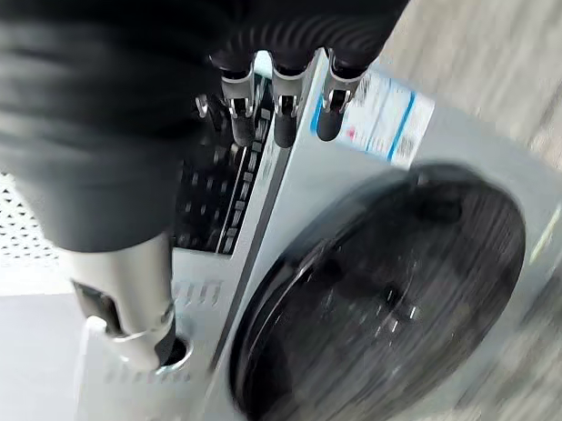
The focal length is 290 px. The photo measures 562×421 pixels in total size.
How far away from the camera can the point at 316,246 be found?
310 millimetres

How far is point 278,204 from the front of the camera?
0.948 ft

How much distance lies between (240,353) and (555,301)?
0.620 meters

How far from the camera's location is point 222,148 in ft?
0.805

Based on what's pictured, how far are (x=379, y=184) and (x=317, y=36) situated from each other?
276 millimetres

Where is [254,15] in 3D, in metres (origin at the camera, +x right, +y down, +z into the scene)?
(-0.006, -0.044, 0.066)

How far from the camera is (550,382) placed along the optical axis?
551mm

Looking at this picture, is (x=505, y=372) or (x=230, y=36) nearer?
(x=230, y=36)

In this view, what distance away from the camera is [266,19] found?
0.225 feet

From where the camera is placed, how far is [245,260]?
297mm

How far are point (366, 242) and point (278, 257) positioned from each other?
0.109 m

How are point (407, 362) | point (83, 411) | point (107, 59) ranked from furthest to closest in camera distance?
point (407, 362) > point (83, 411) > point (107, 59)

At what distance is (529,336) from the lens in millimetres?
595

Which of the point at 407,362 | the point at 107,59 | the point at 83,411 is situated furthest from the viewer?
the point at 407,362

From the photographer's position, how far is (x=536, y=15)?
68.2 centimetres

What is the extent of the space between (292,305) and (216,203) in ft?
0.510

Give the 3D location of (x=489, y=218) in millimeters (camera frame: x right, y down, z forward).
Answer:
(295, 12, 425)

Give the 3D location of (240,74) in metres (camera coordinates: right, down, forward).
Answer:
(-0.017, -0.057, 0.121)

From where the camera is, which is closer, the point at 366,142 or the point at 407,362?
the point at 366,142

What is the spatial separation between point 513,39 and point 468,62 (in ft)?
0.332

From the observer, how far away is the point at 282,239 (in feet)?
1.008

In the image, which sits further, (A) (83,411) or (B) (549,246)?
(B) (549,246)

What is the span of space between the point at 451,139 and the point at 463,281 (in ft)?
0.788
